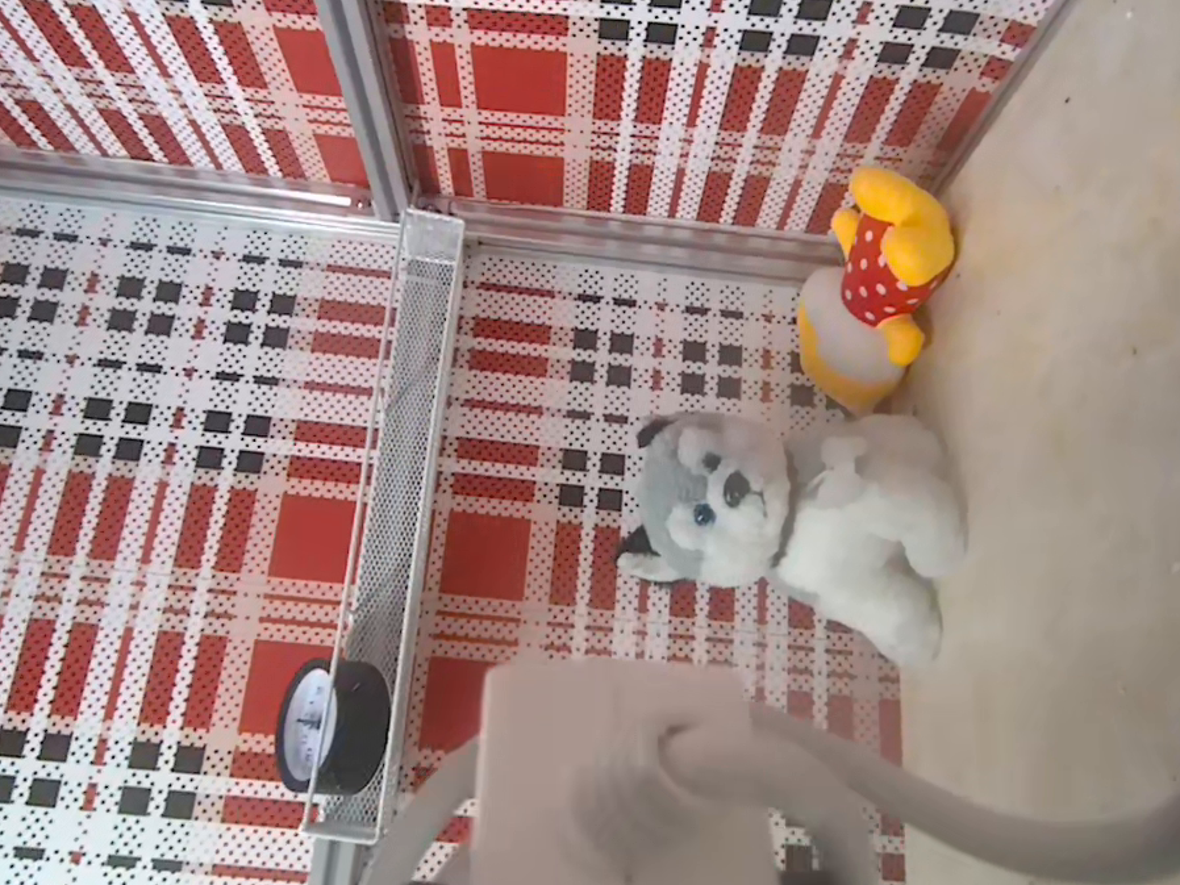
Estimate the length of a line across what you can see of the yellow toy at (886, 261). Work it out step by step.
Physical size ≈ 16.6 cm
Endpoints: (827, 395), (920, 188)
Apparent size = √((920 − 827)² + (395 − 188)²) = 227 px
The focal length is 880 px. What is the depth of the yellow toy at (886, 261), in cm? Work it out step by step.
Depth = focal length × physical size / apparent size = 880 × 16.6 / 227 = 64.4 cm
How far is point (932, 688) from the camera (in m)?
0.626
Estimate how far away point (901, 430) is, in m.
0.643
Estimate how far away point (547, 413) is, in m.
0.802
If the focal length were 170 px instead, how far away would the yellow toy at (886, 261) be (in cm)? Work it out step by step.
Depth = focal length × physical size / apparent size = 170 × 16.6 / 227 = 12.4 cm
